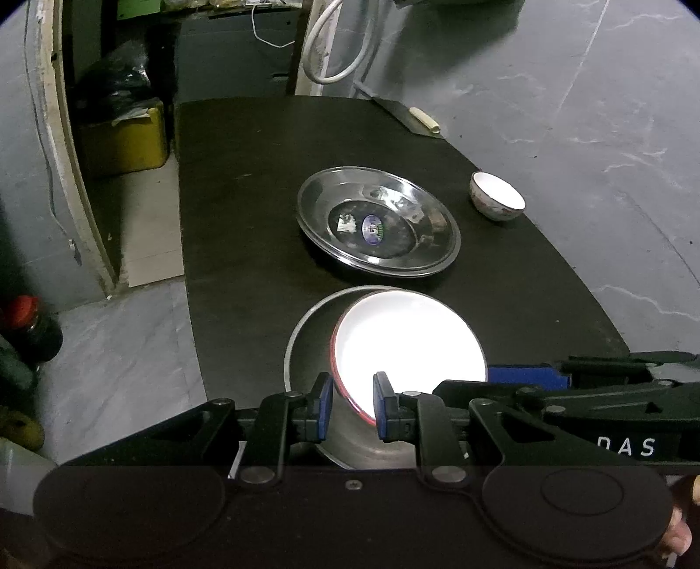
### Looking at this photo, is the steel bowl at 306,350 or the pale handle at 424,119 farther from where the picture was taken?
The pale handle is further away.

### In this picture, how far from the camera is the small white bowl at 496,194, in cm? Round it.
Around 41 cm.

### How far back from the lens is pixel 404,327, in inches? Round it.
Estimated at 7 in.

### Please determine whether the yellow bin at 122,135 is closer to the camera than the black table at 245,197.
No

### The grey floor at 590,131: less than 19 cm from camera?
No

